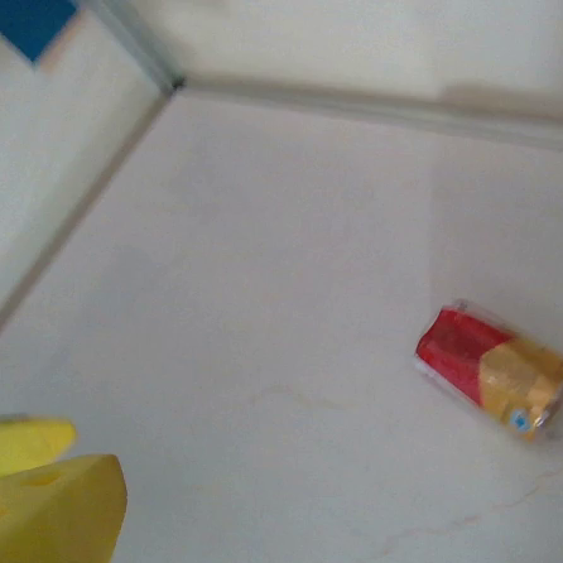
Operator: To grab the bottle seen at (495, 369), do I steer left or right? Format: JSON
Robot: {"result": "right"}
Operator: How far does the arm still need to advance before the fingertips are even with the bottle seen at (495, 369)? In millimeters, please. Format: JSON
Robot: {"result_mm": 185}
